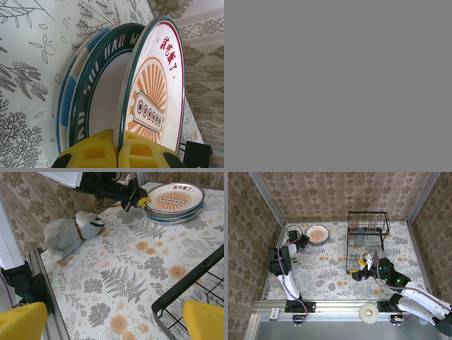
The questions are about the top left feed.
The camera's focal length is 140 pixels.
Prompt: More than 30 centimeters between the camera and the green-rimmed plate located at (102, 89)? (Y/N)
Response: N

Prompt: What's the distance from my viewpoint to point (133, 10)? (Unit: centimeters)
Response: Close to 20.4 centimeters.

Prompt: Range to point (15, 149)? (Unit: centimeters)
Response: Estimated at 9.7 centimeters.

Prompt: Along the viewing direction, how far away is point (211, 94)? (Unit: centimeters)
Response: It's 42.2 centimeters away.

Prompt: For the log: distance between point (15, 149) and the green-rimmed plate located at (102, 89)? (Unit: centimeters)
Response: 7.9 centimeters

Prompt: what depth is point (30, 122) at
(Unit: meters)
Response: Roughly 0.104 meters from the viewpoint.

